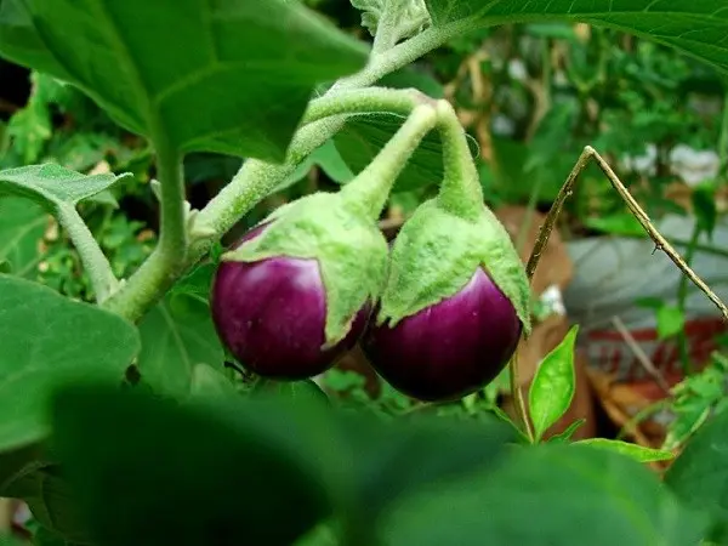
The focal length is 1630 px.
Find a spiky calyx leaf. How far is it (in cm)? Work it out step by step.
Position in the image: (331, 250)
Edges: (276, 211), (379, 296)
Size in pixels = √((379 − 276)² + (296 − 211)²) = 134 px
Real size ≈ 4.1 cm
Depth = focal length × real size ÷ size in pixels = 1630 × 4.1 ÷ 134 = 49.9 cm
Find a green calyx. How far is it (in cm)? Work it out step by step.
Position in the image: (451, 239)
Edges: (447, 297), (454, 111)
Size in pixels = √((454 − 447)² + (297 − 111)²) = 186 px
Real size ≈ 6.1 cm
Depth = focal length × real size ÷ size in pixels = 1630 × 6.1 ÷ 186 = 53.5 cm
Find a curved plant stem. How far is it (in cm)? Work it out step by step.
Position in the image: (252, 182)
Edges: (107, 306), (475, 18)
Size in pixels = √((475 − 107)² + (306 − 18)²) = 467 px
Real size ≈ 16.7 cm
Depth = focal length × real size ÷ size in pixels = 1630 × 16.7 ÷ 467 = 58.3 cm
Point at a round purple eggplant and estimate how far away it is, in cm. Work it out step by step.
Position in the image: (277, 316)
Edges: (219, 268), (334, 362)
Size in pixels = √((334 − 219)² + (362 − 268)²) = 149 px
Real size ≈ 4.6 cm
Depth = focal length × real size ÷ size in pixels = 1630 × 4.6 ÷ 149 = 50.3 cm
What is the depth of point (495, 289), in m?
0.53
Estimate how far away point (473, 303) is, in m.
0.53
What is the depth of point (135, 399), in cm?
36.3
